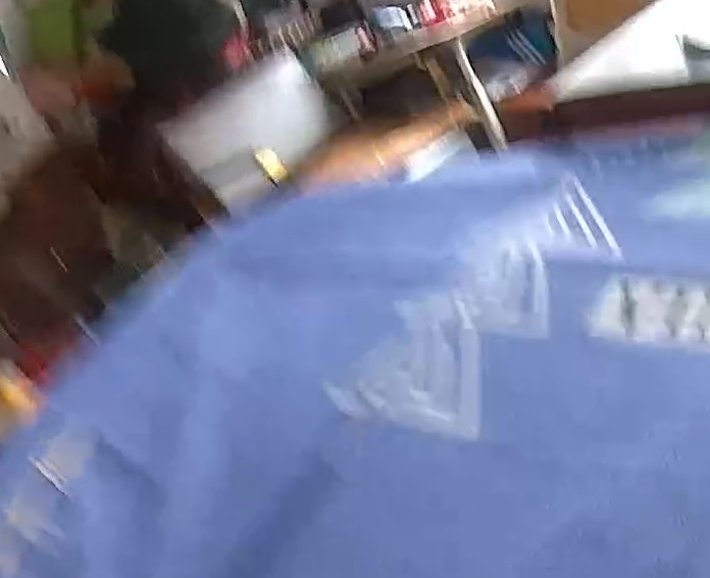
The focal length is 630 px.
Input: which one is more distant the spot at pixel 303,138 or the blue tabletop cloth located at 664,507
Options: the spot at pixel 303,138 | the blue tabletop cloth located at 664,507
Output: the spot at pixel 303,138
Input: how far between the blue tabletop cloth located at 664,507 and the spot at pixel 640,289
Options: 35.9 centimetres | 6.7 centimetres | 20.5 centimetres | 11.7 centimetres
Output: 11.7 centimetres
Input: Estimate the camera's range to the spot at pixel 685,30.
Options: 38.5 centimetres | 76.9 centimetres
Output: 38.5 centimetres
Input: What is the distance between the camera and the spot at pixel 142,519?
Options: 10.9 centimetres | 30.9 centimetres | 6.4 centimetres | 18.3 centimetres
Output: 30.9 centimetres
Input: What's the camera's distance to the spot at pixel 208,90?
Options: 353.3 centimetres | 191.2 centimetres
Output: 191.2 centimetres
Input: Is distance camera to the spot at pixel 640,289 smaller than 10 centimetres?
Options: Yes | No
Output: No
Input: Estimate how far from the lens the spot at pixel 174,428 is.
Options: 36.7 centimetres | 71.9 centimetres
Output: 36.7 centimetres
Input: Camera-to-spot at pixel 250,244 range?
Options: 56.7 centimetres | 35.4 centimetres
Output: 56.7 centimetres
